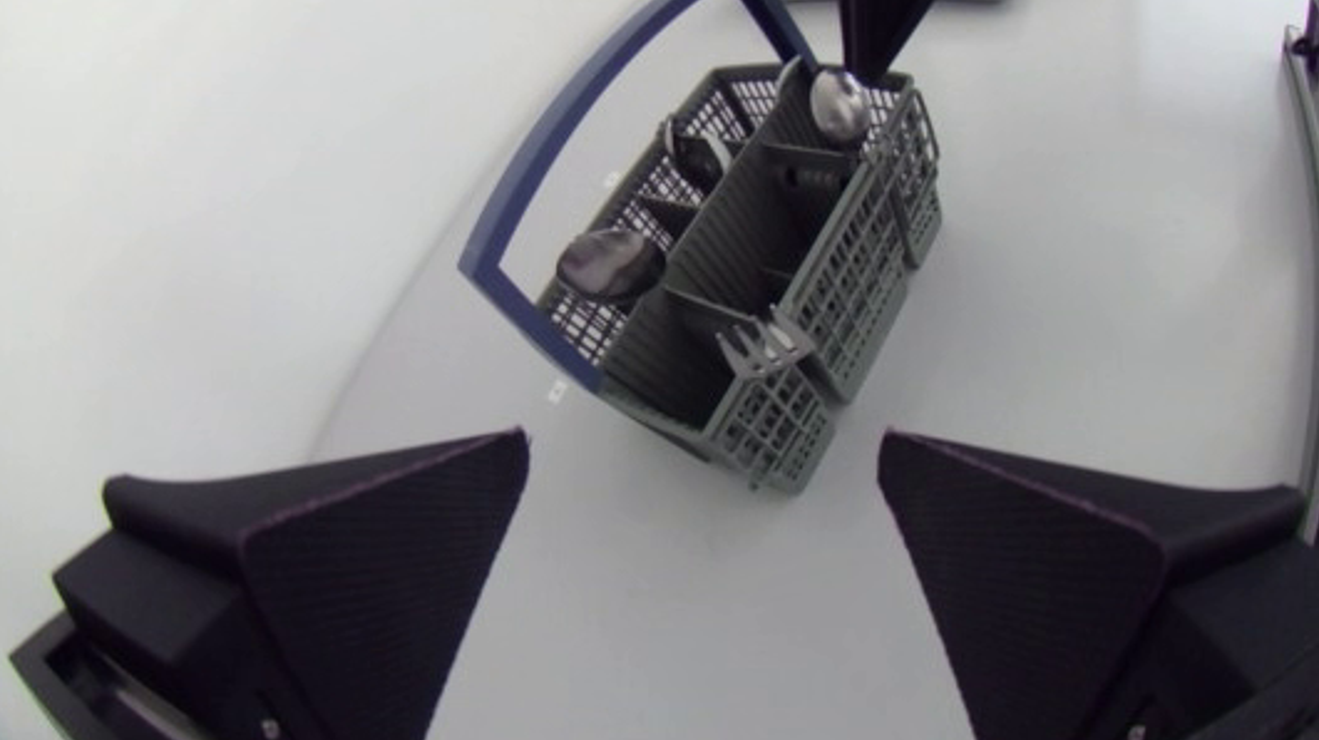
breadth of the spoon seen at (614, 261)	3.2 centimeters
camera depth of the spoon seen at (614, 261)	23.3 centimeters
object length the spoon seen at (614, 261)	4.7 centimeters
